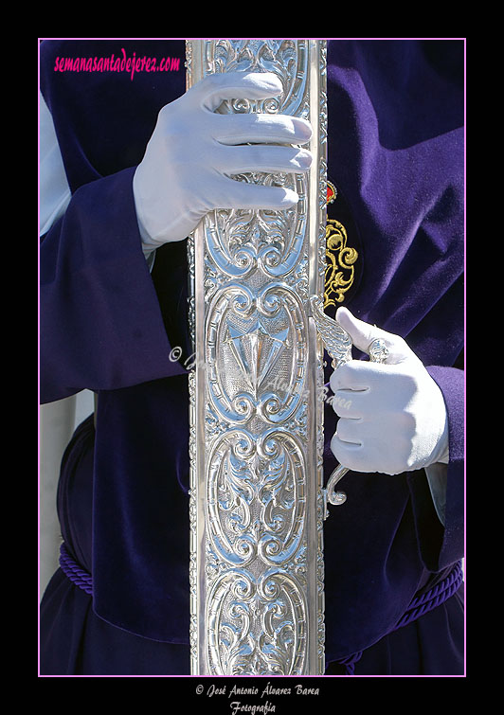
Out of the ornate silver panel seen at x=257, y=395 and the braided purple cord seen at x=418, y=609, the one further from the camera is the braided purple cord.
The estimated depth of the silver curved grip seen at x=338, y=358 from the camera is 1.129 meters.
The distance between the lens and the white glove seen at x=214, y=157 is 1.098 meters.
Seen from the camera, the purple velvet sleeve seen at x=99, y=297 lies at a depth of 1.178 meters.
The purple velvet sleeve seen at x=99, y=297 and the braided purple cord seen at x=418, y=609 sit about 0.453 meters from each other.
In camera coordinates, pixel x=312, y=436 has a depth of 1.139 meters.
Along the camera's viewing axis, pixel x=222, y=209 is 1.122 meters out.
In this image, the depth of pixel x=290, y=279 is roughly 1.124 meters.
